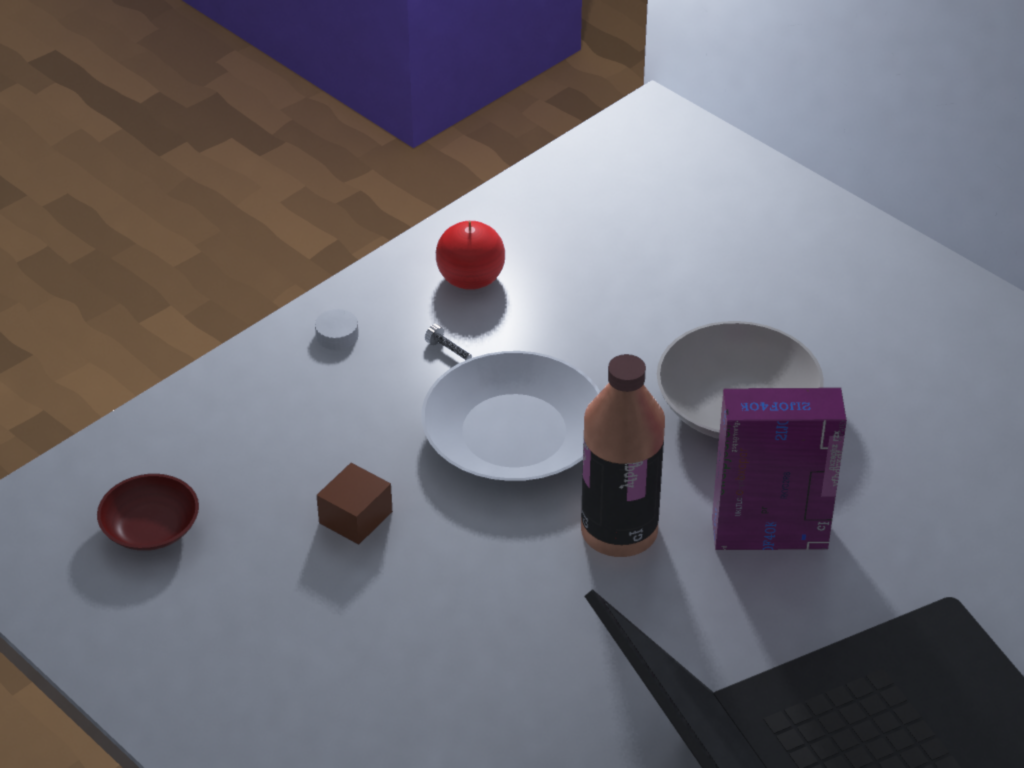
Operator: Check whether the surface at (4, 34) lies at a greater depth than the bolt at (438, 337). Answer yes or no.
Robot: Yes
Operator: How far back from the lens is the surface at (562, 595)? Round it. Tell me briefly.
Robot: Roughly 182 centimeters.
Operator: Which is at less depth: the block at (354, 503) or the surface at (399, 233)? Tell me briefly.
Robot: Closer: the block at (354, 503)
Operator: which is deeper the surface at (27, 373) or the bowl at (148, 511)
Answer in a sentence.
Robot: The more distant is the surface at (27, 373).
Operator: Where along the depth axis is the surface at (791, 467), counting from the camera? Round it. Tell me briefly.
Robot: Somewhere near 179 centimeters.
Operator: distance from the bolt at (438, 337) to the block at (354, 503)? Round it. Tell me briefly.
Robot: roughly 24 centimeters
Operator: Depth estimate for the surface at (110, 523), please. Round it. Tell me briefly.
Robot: Maybe 187 centimeters.
